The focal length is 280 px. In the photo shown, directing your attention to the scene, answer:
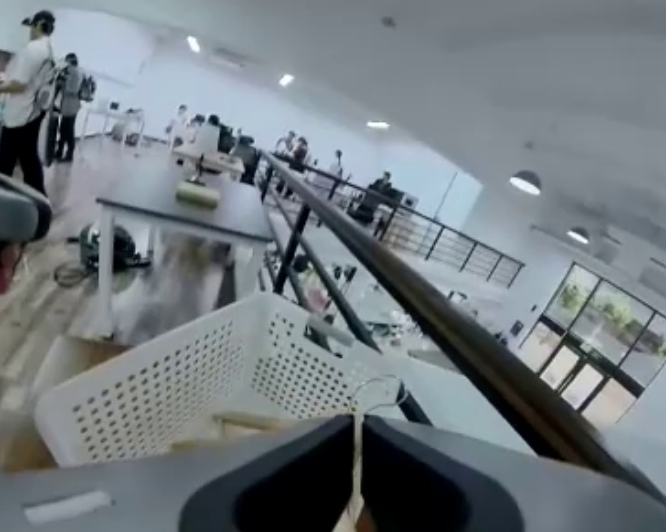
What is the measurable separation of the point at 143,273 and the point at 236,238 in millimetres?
1293

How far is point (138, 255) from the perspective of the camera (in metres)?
2.032

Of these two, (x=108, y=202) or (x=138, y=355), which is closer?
(x=138, y=355)

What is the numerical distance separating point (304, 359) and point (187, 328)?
0.198 m

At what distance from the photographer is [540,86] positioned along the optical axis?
9.577 ft

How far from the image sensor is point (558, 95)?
2.822 metres

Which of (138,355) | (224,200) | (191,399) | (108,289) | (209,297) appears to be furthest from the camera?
(209,297)

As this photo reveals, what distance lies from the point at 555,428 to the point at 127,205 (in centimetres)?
150.9

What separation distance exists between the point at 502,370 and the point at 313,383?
307 mm

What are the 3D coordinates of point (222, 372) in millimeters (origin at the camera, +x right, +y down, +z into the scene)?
(-175, 163, 406)

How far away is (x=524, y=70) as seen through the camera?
285.4 centimetres

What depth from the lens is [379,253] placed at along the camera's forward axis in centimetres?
73.4

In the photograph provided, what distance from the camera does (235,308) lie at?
0.393 metres

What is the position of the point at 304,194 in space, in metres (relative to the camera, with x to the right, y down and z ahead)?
(-0.148, -0.366, 1.413)

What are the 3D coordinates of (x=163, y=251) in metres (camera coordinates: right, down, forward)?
(-1.564, -0.146, 2.405)

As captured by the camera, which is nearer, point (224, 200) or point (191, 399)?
point (191, 399)

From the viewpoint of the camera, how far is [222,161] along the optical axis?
10.639ft

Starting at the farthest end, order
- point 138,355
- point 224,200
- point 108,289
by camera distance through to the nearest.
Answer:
1. point 224,200
2. point 108,289
3. point 138,355

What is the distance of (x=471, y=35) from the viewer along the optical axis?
9.382 ft

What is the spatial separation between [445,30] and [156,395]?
185.79 inches

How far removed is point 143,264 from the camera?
6.705 feet

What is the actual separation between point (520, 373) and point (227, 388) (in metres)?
0.472
